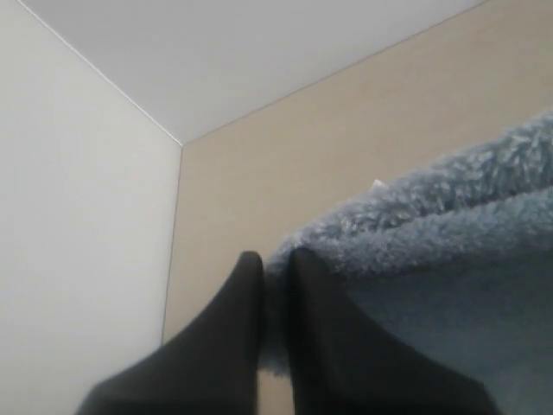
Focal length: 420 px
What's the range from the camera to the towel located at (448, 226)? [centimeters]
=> I'd say 11.5 centimeters.
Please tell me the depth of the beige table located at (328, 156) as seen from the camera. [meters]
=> Maybe 0.662 meters.
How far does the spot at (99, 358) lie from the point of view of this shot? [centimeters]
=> It's roughly 55.6 centimeters from the lens.
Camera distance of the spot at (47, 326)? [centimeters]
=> The spot at (47, 326) sits about 51.3 centimeters away.
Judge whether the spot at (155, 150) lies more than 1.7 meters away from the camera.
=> no
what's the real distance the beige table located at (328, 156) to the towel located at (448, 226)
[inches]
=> Roughly 21.7 inches.
